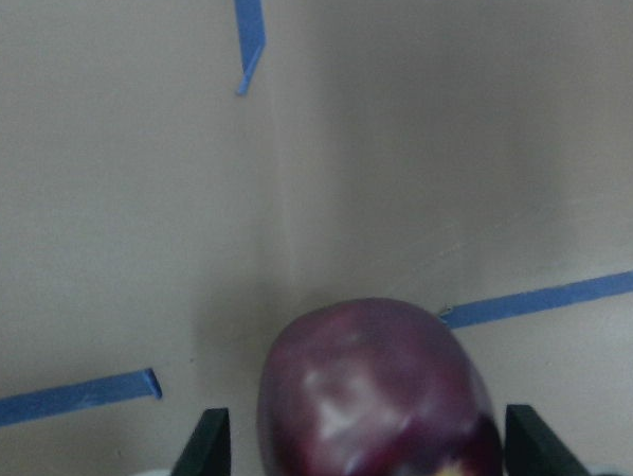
[request] I need to know: is point (282, 213) over 40 cm from the camera? Write 1 for yes and 0 for no.
[reply] 0
[request] I need to know: is point (407, 88) over 40 cm from the camera? Write 1 for yes and 0 for no.
[reply] 0
[request] I need to know: is point (445, 409) over 30 cm from the camera? Write 1 for yes and 0 for no.
[reply] 0
[request] I need to know: is point (149, 164) over 30 cm from the camera? Write 1 for yes and 0 for no.
[reply] 0
